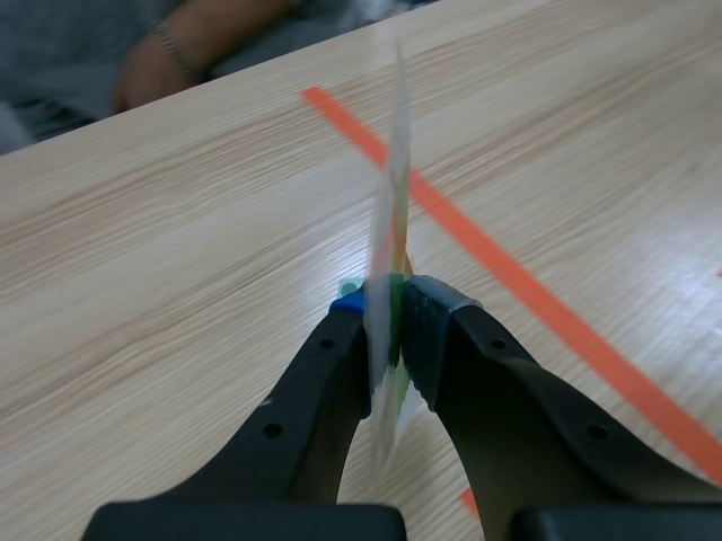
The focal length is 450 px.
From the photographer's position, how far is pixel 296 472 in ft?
0.199

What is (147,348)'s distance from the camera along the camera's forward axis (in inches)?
9.75

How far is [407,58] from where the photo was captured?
0.418 m

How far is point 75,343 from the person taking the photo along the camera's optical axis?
25.0cm

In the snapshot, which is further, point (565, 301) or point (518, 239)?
point (518, 239)

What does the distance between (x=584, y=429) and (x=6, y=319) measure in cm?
31.3

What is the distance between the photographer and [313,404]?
7.5 centimetres

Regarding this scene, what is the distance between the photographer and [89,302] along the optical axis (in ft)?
0.870

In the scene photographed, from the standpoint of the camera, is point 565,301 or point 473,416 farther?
point 565,301

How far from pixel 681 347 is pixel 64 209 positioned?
0.404 metres

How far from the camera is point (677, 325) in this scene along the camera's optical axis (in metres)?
0.253

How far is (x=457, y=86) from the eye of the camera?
0.391 meters

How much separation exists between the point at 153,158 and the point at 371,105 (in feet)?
0.591

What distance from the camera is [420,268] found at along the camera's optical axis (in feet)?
0.907

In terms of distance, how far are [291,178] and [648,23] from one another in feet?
1.377

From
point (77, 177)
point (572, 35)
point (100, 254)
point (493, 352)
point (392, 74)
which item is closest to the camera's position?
point (493, 352)

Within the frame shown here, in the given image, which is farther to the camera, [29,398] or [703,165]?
[703,165]

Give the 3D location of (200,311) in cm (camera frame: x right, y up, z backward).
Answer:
(-9.7, -1.9, -26.1)

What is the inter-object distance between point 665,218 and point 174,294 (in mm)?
327

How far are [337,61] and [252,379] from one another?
0.316m

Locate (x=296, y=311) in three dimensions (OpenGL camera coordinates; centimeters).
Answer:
(-4.0, -1.8, -26.0)

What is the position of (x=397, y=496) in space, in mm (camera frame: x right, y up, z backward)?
(15, -100, -203)

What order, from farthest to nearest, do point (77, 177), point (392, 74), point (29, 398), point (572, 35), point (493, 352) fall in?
point (572, 35), point (392, 74), point (77, 177), point (29, 398), point (493, 352)
